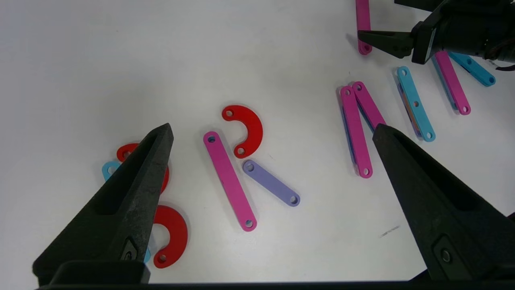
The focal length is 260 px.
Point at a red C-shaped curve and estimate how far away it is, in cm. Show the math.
Location: (169, 218)
Endpoints: (170, 208), (170, 265)
Size in the image = 265 - 208 = 57 px
True size ≈ 6.5 cm
Distance from the camera = focal length · true size / size in the image = 260 · 6.5 / 57 = 29.6 cm
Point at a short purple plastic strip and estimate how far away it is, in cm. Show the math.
Location: (252, 169)
Endpoints: (243, 162), (298, 204)
Size in the image = √((298 - 243)² + (204 - 162)²) = 69 px
True size ≈ 8.9 cm
Distance from the camera = focal length · true size / size in the image = 260 · 8.9 / 69 = 33.5 cm
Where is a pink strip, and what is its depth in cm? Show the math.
Location: (215, 148)
Endpoints: (208, 132), (251, 230)
Size in the image = √((251 - 208)² + (230 - 132)²) = 107 px
True size ≈ 13.1 cm
Distance from the camera = focal length · true size / size in the image = 260 · 13.1 / 107 = 31.8 cm
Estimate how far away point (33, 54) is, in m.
0.299
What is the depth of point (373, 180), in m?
0.366
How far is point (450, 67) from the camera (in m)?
0.402
